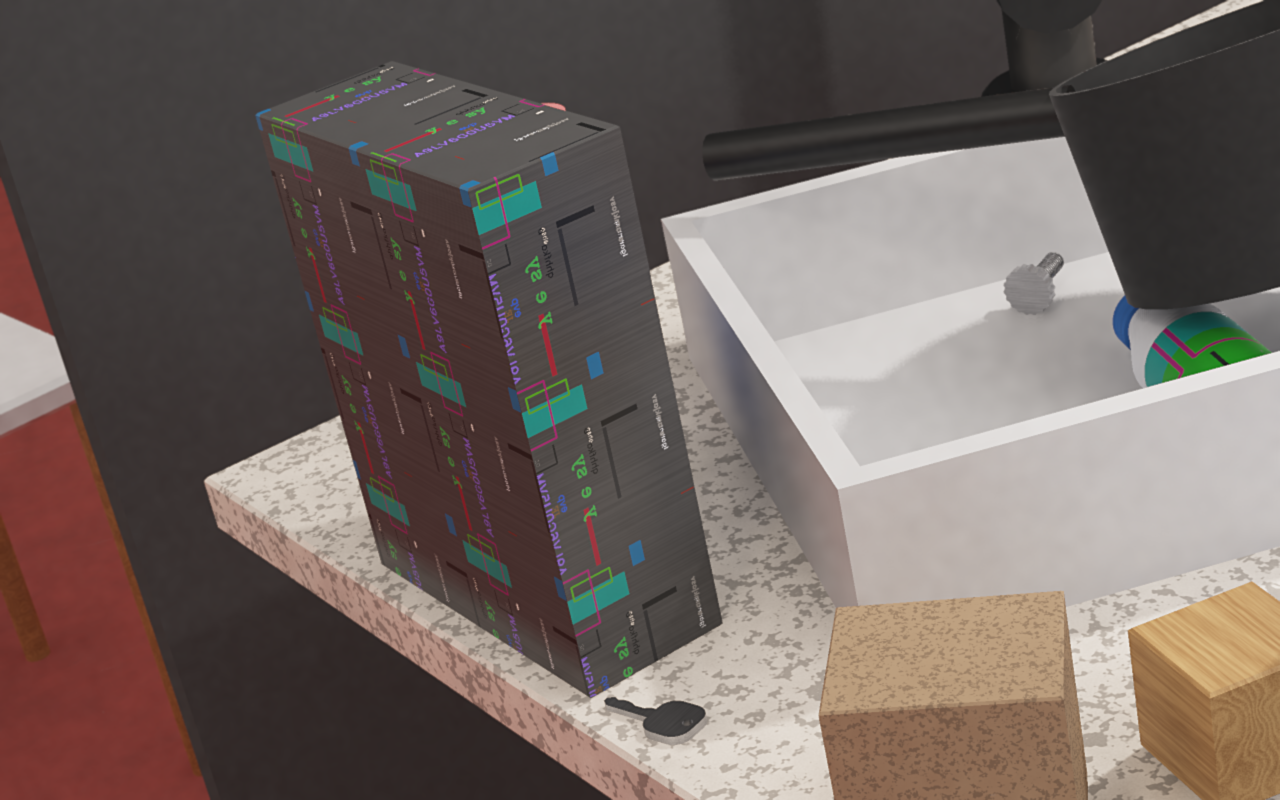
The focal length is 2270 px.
Query: i need the depth for the box at column 498, row 363
[A] 21.6 cm
[B] 80.8 cm
[C] 41.8 cm
Result: [B]
Query: Depth to the key at column 663, row 719, please.
[A] 51.0 cm
[B] 83.5 cm
Result: [B]
Query: Tell me the distance from the camera to the bolt at column 1033, row 284.
[A] 107.2 cm
[B] 66.7 cm
[C] 41.5 cm
[D] 25.8 cm
Result: [A]
Query: Measure the straight-line distance from the box at column 498, row 363 to the key at column 663, row 719.
[A] 14.5 cm
[B] 7.9 cm
[C] 4.3 cm
[D] 26.7 cm
Result: [A]
Query: Estimate the distance that separates the spot at column 561, row 405 and the bolt at column 1033, row 284.
[A] 73.4 cm
[B] 160.3 cm
[C] 33.6 cm
Result: [C]
Query: What's the distance to the spot at column 918, row 234 from the camera position?
[A] 110.3 cm
[B] 68.8 cm
Result: [A]
Query: What is the depth value of the spot at column 948, row 379?
[A] 172.1 cm
[B] 473.8 cm
[C] 103.7 cm
[D] 285.6 cm
Result: [C]
Query: Camera distance of the spot at column 162, row 345?
[A] 184.6 cm
[B] 119.4 cm
[C] 440.9 cm
[D] 285.3 cm
Result: [B]
